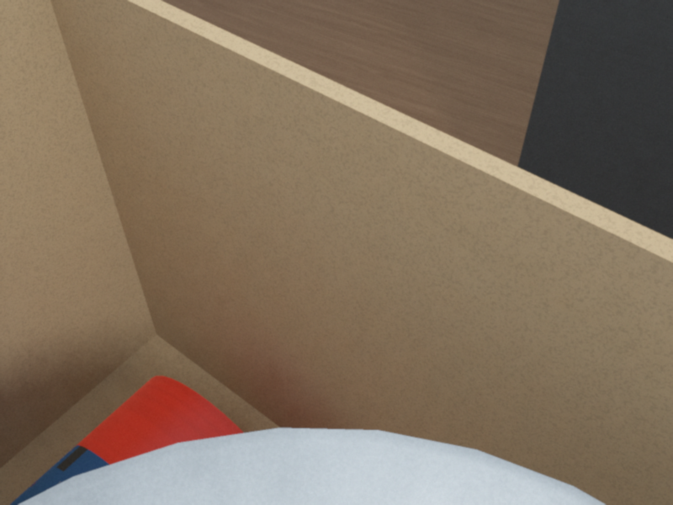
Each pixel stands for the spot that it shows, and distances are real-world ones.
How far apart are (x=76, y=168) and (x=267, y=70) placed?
0.134m

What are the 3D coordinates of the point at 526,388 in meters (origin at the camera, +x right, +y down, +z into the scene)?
(0.055, 0.040, 0.209)

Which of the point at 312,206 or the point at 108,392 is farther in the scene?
the point at 108,392

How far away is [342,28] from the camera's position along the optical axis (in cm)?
234.4

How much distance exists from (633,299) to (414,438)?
5.9cm

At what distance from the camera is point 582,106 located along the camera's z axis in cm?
138.9

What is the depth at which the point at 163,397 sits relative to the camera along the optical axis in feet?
0.913

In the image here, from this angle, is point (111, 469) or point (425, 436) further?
point (425, 436)

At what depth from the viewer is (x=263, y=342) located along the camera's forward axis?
0.312 m

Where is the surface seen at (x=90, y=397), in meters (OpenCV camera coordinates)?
(-0.128, 0.076, 0.375)

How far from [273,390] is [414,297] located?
0.465ft

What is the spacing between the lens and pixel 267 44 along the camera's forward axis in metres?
2.280

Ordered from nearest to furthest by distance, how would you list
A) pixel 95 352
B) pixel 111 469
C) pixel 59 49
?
pixel 111 469
pixel 59 49
pixel 95 352

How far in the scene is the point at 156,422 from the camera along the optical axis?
269 millimetres

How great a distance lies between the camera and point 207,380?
0.382m

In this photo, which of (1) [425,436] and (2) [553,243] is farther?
(1) [425,436]

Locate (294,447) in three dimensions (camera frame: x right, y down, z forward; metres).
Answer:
(-0.009, 0.042, 0.154)

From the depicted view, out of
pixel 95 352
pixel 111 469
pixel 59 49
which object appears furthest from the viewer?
pixel 95 352

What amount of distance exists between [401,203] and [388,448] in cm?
6.9

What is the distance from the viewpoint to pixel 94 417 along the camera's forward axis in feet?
1.204

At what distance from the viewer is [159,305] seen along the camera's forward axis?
1.211ft

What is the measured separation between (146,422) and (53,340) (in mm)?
93

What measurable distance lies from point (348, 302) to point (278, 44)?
2153mm
